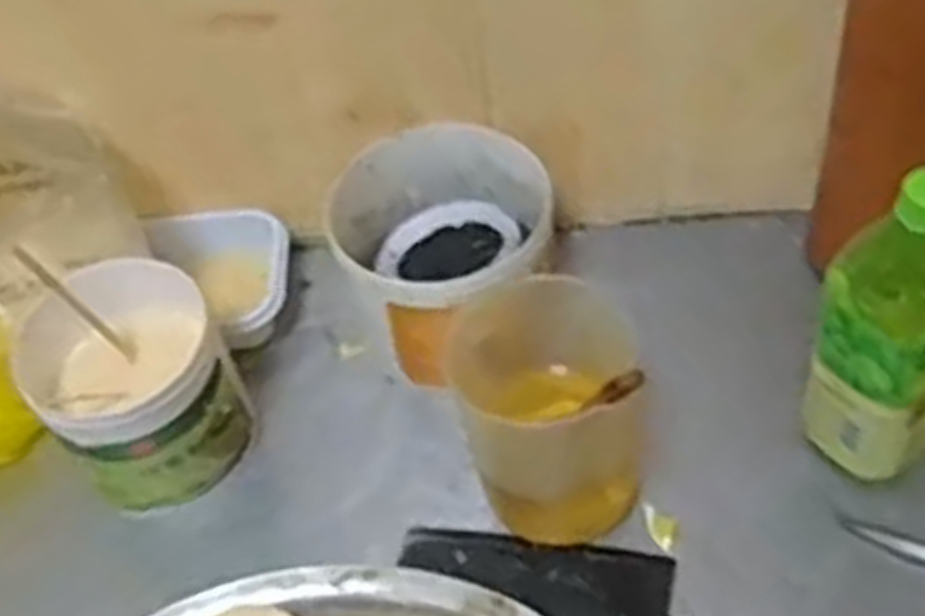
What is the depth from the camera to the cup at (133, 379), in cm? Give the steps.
Edge pixels: (136, 257), (136, 512)
Physical size parallel to the image plane ≈ 16.5 cm
Apparent size = 512 − 257 = 255 px
Focal length ≈ 1250 px
Distance from the camera = focal length × physical size ÷ apparent size = 1250 × 16.5 ÷ 255 = 80.9 cm
